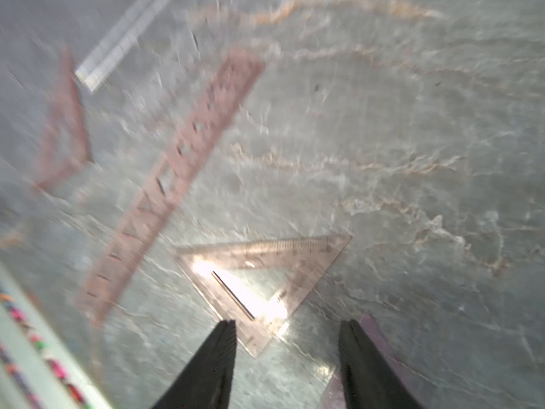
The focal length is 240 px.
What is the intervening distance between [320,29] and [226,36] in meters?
0.069

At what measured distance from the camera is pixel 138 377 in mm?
165

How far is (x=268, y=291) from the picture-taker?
0.146 metres

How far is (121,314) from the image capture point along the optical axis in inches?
6.85

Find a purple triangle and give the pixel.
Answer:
[373,330]

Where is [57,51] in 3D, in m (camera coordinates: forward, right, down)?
(0.229, -0.198, -0.132)

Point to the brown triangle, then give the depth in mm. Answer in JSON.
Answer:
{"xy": [267, 265], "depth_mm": 148}

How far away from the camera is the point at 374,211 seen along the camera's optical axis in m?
0.134

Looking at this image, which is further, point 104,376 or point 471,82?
point 104,376

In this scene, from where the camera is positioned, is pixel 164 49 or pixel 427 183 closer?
pixel 427 183

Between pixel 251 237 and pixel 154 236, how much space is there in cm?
7.2

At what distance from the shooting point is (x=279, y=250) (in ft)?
0.482

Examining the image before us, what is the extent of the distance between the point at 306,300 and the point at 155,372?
111mm

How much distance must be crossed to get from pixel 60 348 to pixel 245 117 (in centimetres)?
20.8

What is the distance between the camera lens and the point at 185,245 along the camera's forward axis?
0.166 meters

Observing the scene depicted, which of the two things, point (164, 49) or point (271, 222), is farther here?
point (164, 49)

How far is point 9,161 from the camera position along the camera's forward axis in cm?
22.9

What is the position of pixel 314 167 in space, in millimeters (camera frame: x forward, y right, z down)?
(147, 26, -22)

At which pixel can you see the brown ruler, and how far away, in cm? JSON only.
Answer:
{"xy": [171, 184], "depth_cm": 17.5}

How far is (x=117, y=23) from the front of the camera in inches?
8.32
